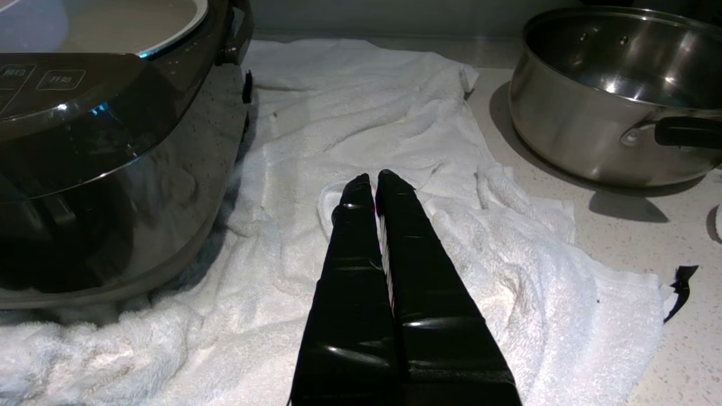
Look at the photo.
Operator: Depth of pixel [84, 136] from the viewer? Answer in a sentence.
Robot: From where the picture was taken, pixel [84, 136] is about 20.9 cm away.
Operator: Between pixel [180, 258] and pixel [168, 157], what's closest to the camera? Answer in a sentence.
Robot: From the camera's viewpoint, the closer of pixel [180, 258] and pixel [168, 157] is pixel [168, 157].
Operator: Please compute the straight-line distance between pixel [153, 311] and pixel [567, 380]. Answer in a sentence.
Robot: A straight line from pixel [153, 311] to pixel [567, 380] would be 30.6 cm long.
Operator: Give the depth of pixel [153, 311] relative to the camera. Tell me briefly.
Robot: The camera depth at pixel [153, 311] is 31.4 cm.
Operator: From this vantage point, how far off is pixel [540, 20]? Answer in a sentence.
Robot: From where the picture was taken, pixel [540, 20] is about 48.3 cm away.
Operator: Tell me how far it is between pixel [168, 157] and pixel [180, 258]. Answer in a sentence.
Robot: A straight line from pixel [168, 157] to pixel [180, 258] would be 8.3 cm long.
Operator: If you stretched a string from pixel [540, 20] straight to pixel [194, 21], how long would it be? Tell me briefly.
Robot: distance from pixel [540, 20] to pixel [194, 21] is roughly 37.9 cm
